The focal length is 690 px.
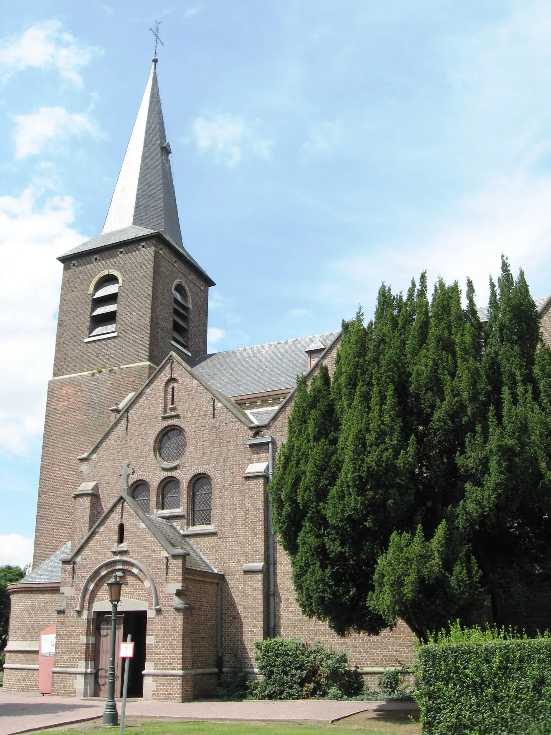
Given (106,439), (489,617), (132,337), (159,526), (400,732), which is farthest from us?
(132,337)

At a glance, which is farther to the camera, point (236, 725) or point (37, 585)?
point (37, 585)

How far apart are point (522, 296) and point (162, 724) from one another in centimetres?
1170

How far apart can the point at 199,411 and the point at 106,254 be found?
47.2ft

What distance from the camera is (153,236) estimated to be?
108 feet

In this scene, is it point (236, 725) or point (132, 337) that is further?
point (132, 337)

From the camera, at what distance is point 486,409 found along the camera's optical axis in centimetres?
1455

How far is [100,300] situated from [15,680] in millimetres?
17330

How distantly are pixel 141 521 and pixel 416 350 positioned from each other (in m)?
9.26

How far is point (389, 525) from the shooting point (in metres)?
14.5

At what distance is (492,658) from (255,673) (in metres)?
9.72

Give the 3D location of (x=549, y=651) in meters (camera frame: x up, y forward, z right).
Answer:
(-4.35, 10.57, 4.20)

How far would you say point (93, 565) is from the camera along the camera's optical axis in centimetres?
1984

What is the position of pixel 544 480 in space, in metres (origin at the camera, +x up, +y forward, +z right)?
(-2.20, 13.41, 5.23)

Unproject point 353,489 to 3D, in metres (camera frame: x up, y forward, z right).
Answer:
(-2.55, 14.38, 1.62)

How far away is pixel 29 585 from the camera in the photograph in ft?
76.5

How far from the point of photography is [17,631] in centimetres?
2327

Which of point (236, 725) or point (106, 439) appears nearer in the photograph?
point (236, 725)

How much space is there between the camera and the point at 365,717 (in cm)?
1407

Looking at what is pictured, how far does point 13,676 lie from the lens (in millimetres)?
23016

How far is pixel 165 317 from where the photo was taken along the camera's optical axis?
3272 centimetres

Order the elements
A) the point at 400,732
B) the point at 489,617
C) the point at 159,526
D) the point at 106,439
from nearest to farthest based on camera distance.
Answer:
the point at 400,732
the point at 489,617
the point at 159,526
the point at 106,439

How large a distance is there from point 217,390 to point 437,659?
666 inches
